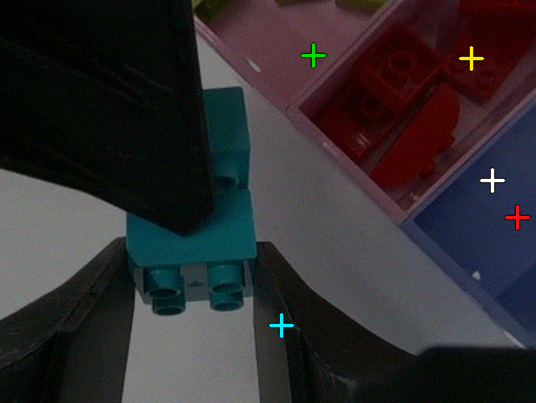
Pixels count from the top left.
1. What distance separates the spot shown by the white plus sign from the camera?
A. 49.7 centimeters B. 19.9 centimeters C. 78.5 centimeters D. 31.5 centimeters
D
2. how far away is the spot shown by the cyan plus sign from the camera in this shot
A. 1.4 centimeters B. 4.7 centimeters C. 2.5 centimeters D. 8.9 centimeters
D
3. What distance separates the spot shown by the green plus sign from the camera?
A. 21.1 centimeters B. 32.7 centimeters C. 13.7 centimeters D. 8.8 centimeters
B
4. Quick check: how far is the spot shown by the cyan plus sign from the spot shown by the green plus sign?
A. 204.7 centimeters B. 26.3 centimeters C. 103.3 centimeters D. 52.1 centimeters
B
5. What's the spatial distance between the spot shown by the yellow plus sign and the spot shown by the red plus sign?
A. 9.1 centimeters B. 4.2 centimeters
A
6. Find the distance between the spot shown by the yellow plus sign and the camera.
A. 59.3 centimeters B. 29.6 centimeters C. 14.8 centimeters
B
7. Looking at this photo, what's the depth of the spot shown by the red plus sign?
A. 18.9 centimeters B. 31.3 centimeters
B
